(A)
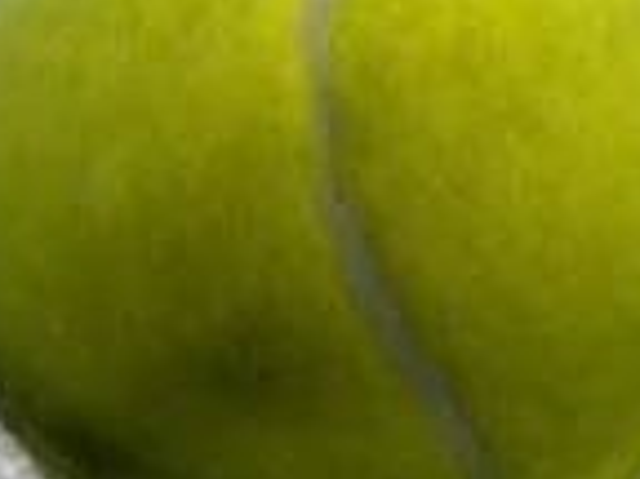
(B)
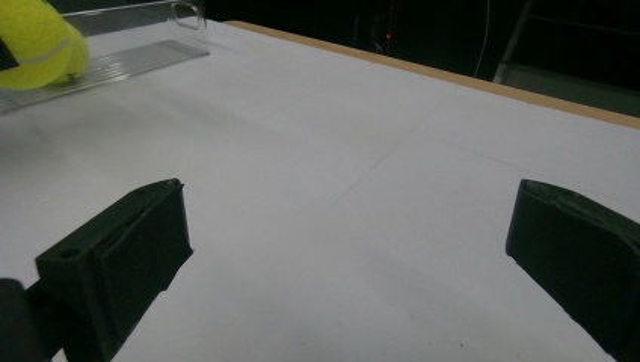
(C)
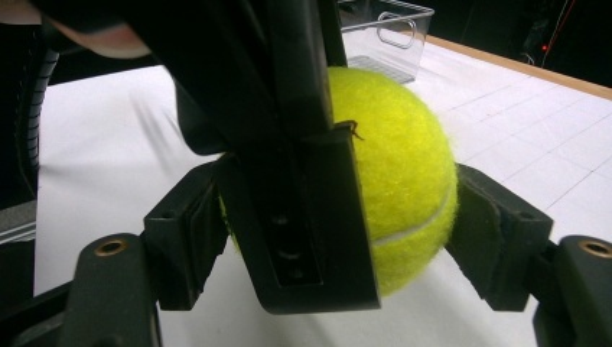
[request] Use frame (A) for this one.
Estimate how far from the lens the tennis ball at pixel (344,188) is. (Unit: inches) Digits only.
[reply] 2.5
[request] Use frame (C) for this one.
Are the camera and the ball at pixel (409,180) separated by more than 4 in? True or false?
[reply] false
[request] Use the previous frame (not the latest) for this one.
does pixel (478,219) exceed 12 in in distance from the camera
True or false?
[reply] false
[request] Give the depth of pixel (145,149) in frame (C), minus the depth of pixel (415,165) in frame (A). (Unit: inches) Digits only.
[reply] 7.2
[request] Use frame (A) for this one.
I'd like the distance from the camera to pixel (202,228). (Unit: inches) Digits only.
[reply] 2.6
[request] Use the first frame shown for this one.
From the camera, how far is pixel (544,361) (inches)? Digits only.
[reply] 2.7
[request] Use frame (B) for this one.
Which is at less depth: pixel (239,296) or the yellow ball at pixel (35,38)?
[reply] pixel (239,296)
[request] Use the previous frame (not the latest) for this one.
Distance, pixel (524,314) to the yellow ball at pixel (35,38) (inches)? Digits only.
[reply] 12.7
